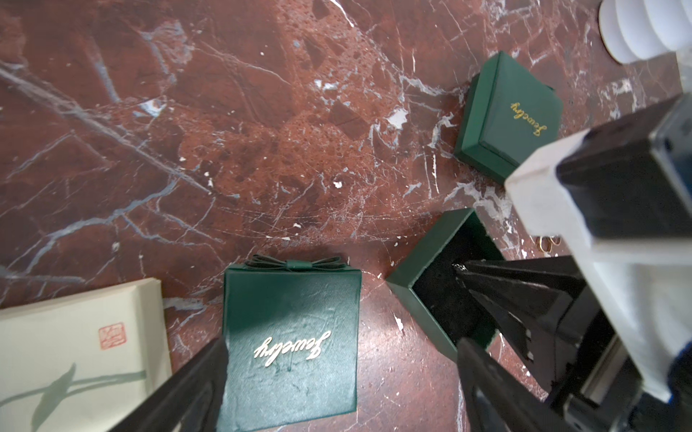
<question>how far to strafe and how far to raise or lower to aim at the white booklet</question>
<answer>Left 0.108 metres, down 0.008 metres.</answer>
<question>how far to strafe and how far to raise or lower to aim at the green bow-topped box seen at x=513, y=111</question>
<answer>Right 0.140 metres, up 0.069 metres.</answer>
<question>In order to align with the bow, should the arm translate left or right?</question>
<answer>Left.</answer>
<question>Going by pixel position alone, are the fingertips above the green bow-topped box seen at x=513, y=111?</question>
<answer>No.</answer>
